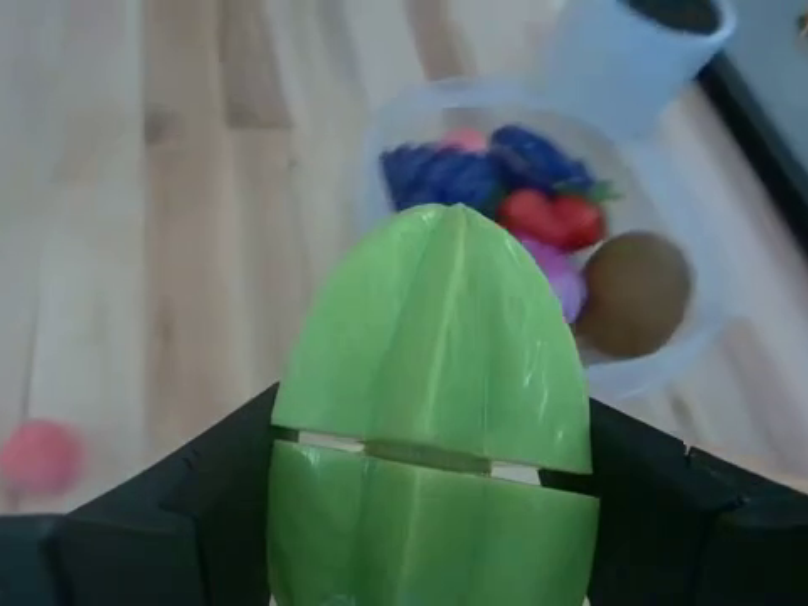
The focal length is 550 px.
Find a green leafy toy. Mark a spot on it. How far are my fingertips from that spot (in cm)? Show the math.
Where the fingertips would meet: at (416, 400), depth ~ 10.9 cm
Green leafy toy: at (436, 376), depth ~ 7.7 cm
Forward = object depth - fingertip depth = 7.7 - 10.9 = -3.2 cm
Right of the fingertips ~ 0.0 cm
Down from the fingertips ~ -0.9 cm
Distance = sqrt(forward**2 + right**2 + down**2) = sqrt((-3.2)**2 + 0.0**2 + (-0.9)**2) = 3.3 cm
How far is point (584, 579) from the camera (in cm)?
7.8
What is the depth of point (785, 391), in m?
0.296
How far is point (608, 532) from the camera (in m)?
0.078
